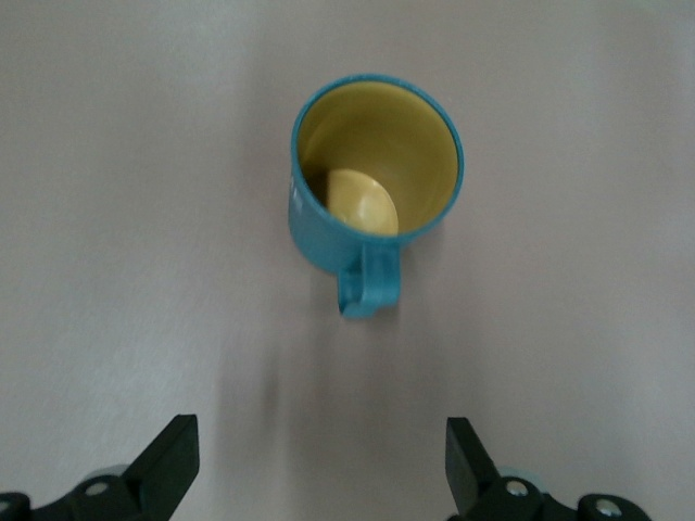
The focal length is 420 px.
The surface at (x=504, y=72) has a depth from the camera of 33.6 cm.
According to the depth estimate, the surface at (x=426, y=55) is 32.5 cm from the camera.
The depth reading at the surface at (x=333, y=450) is 24.4 cm.
